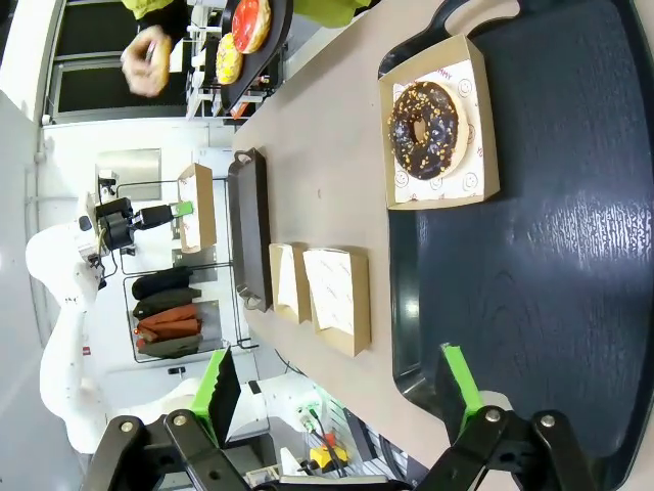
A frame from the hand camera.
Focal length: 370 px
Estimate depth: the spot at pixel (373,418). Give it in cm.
51.2
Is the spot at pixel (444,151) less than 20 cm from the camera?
no
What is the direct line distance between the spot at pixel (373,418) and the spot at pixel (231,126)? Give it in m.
4.152
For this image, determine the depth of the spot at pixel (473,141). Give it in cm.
29.2
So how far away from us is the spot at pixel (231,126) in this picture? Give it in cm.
408.5
